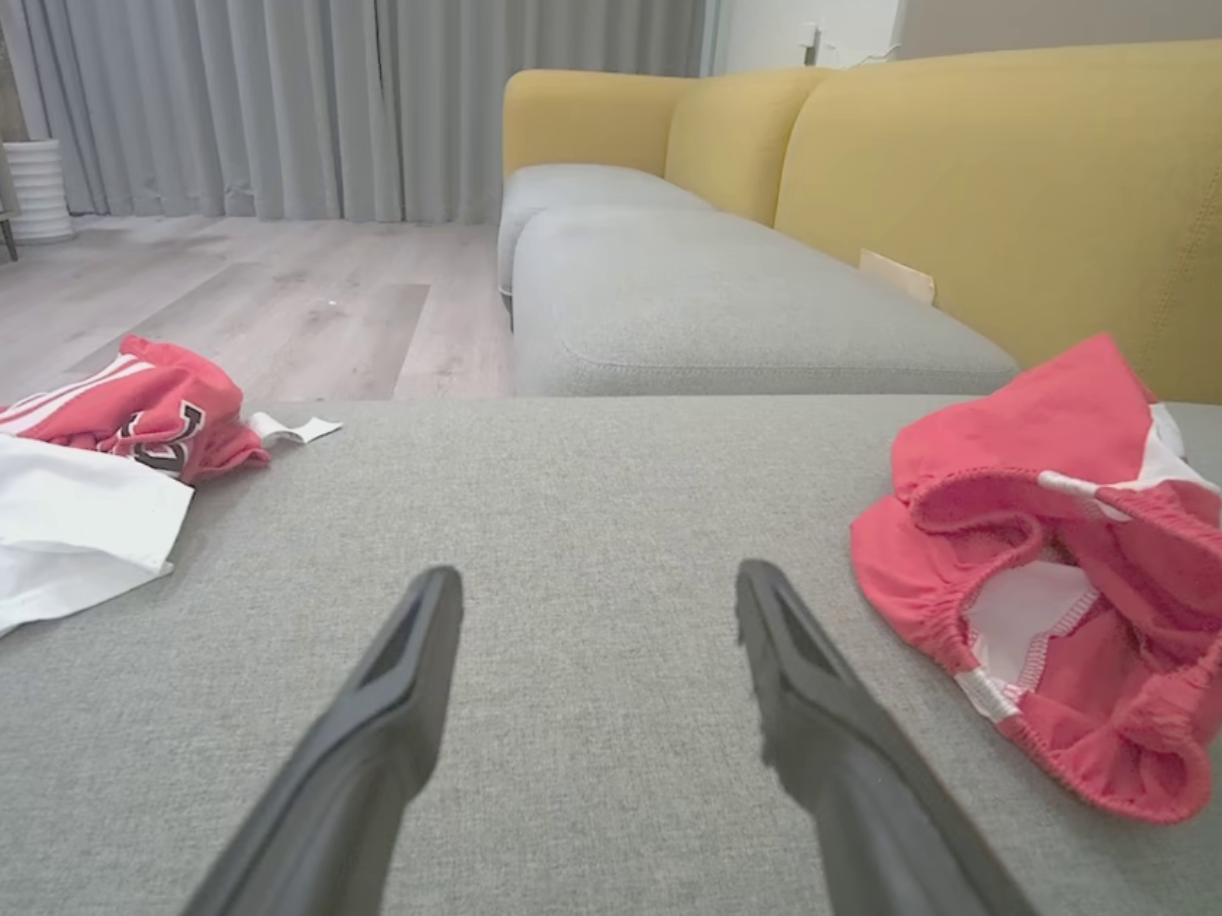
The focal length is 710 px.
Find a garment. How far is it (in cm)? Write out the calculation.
Position in the image: (1089, 608)
Endpoints: (963, 692), (1214, 483)
Apparent size = √((1214 - 963)² + (692 - 483)²) = 327 px
Physical size ≈ 11.6 cm
Distance = focal length × physical size / apparent size = 710 × 11.6 / 327 = 25.2 cm
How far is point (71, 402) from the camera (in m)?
0.33
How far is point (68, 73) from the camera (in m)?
3.14
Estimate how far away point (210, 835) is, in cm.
20.6
